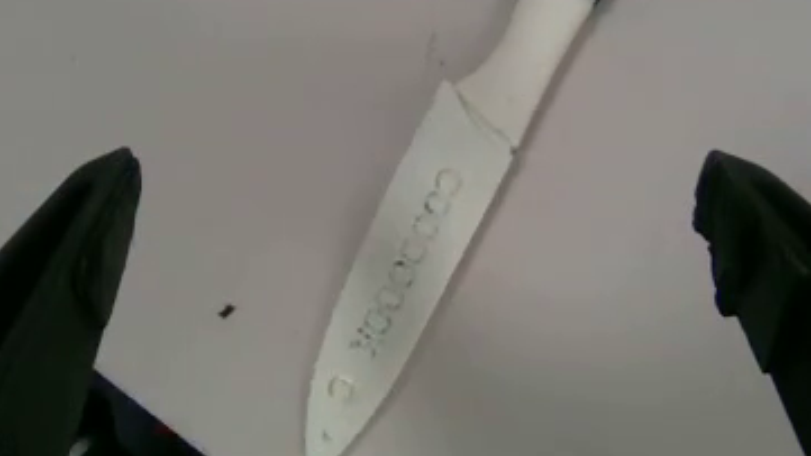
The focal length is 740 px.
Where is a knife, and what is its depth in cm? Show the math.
Location: (452, 169)
Endpoints: (424, 119), (511, 166)
Apparent size = sqrt((511 - 424)^2 + (166 - 119)^2) = 99 px
True size: about 2.5 cm
Depth = focal length * true size / apparent size = 740 * 2.5 / 99 = 18.7 cm
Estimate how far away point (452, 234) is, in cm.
18.8
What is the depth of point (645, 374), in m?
0.184
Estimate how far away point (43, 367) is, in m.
0.083
